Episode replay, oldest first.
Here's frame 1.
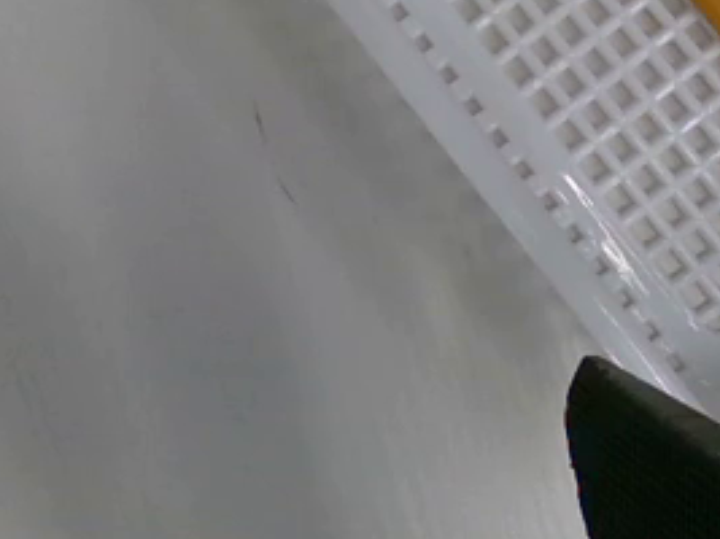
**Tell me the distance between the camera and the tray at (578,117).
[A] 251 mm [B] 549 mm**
A

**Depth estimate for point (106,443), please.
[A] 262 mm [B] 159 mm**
A

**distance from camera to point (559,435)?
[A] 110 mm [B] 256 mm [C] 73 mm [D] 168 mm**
B

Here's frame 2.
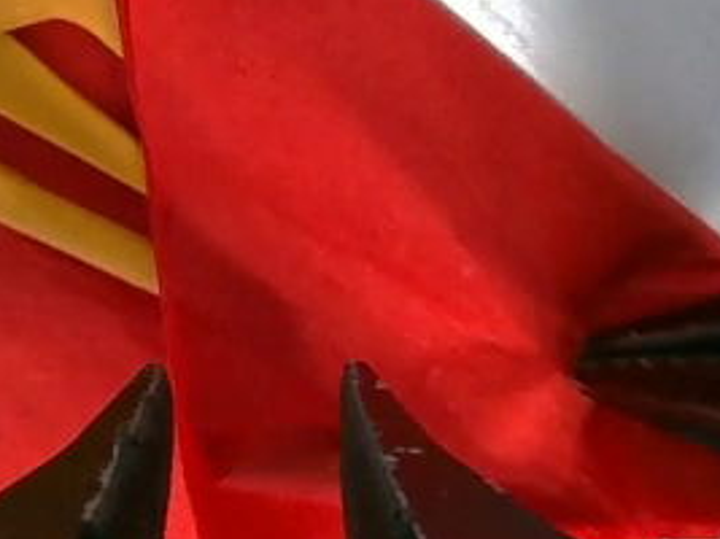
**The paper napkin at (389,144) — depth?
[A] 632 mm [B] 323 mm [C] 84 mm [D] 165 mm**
D

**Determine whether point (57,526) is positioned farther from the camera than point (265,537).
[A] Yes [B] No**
B

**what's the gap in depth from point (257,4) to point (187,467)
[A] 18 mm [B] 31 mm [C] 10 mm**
B

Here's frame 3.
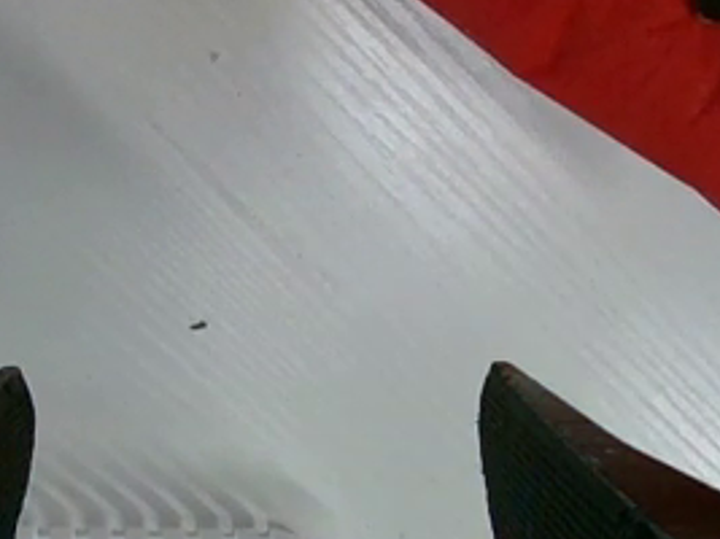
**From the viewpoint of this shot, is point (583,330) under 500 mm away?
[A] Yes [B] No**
A

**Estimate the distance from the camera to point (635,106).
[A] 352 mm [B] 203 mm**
B

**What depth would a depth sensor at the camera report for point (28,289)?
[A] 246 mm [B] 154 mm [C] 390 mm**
A

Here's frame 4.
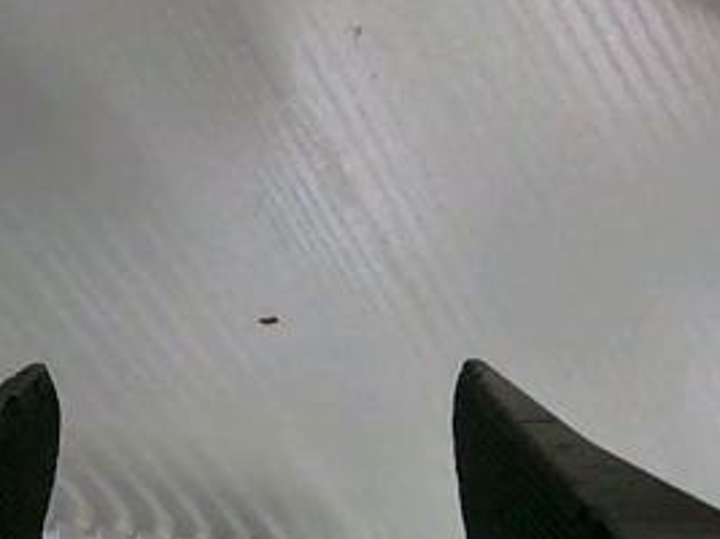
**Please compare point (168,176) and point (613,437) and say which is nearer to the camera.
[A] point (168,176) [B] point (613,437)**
A

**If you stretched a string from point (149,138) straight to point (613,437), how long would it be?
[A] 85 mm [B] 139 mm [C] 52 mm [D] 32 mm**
B

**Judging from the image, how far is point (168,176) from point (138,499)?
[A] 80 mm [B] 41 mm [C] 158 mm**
A

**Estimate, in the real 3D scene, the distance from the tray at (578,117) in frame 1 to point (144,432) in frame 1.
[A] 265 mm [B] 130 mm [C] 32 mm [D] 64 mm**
B

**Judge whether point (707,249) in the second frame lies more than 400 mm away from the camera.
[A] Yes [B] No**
B

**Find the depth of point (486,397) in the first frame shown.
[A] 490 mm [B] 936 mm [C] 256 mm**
C

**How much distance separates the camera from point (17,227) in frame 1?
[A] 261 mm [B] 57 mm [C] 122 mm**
A

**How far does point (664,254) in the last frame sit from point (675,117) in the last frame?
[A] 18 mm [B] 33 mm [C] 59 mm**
B

